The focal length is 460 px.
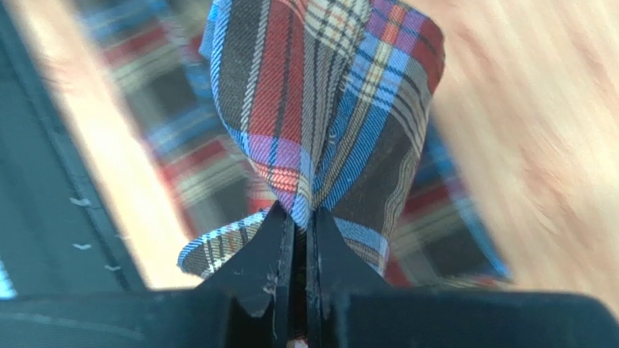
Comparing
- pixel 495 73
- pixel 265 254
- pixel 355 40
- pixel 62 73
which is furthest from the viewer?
pixel 62 73

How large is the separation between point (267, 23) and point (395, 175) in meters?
0.062

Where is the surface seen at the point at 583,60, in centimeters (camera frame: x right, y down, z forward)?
(22.5, -9.4, 37.2)

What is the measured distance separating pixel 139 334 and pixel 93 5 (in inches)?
17.60

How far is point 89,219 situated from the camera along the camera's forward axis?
44.8 cm

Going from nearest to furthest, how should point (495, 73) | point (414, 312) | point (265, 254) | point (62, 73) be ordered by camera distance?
point (414, 312)
point (265, 254)
point (495, 73)
point (62, 73)

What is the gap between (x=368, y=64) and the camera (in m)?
0.138

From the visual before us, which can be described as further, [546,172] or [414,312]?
[546,172]

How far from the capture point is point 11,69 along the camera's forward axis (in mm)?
442

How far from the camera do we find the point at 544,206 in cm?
38.9

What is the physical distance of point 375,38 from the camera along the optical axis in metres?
0.139

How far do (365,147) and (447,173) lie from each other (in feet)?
0.909

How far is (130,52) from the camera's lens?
0.404 metres

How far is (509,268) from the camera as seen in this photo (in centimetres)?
39.7

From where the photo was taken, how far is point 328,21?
0.435 ft

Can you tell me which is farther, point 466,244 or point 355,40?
point 466,244

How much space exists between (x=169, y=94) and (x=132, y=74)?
0.124 ft

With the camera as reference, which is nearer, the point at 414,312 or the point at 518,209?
the point at 414,312

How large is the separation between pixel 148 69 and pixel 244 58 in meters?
0.317

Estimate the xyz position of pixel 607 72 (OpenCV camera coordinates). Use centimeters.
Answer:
(24.3, -8.3, 37.0)

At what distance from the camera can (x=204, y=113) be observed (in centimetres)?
40.6

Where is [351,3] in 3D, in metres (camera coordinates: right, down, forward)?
(0.013, -0.051, 0.136)

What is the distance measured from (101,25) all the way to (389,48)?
1.151 feet
